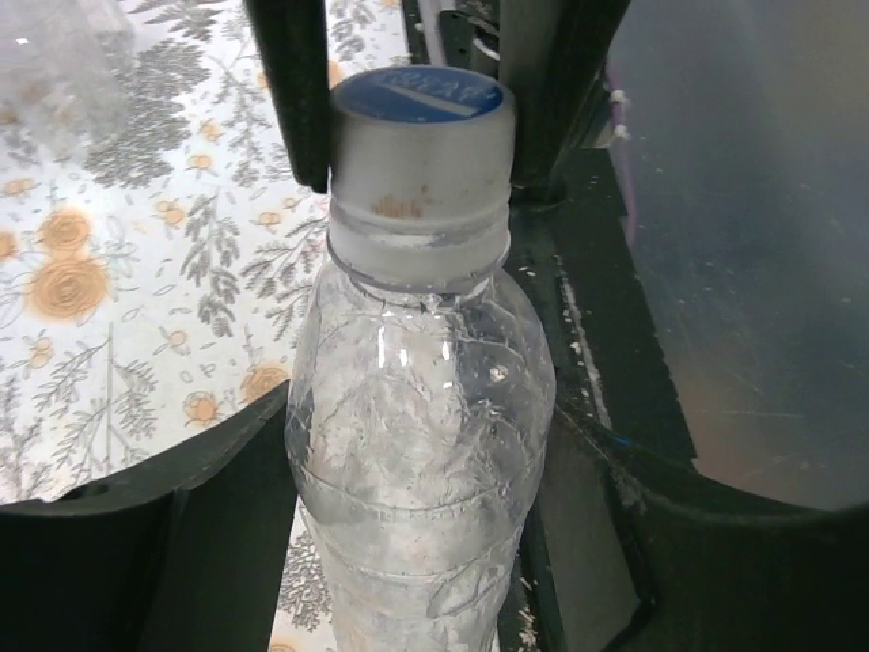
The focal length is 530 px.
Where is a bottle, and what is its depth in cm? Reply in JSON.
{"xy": [424, 386], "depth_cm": 9.5}
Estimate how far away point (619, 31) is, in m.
0.483
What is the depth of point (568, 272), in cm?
37.2
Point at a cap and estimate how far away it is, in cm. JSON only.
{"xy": [424, 132], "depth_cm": 7.1}
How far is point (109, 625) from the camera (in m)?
0.060
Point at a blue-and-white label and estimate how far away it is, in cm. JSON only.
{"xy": [405, 94], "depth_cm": 7.8}
